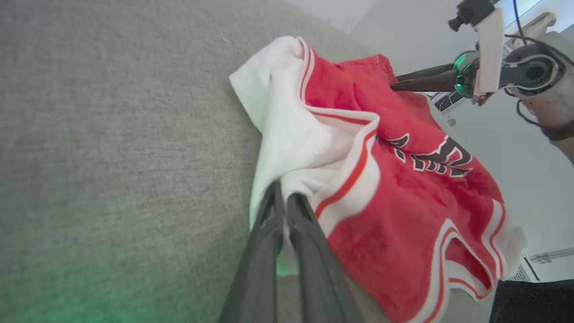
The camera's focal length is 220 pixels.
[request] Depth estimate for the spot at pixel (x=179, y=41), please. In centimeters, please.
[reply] The depth is 12.2 cm.
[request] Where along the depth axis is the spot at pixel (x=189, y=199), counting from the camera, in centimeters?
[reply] The camera is 8.3 cm from the spot at pixel (x=189, y=199).
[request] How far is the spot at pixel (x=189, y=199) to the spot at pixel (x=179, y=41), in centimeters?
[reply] I'd say 9.2 cm.
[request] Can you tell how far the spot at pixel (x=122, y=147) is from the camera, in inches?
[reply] About 3.1 in from the camera.
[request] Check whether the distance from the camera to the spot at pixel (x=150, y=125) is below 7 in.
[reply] yes
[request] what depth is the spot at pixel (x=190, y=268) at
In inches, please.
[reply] Approximately 2.9 in.
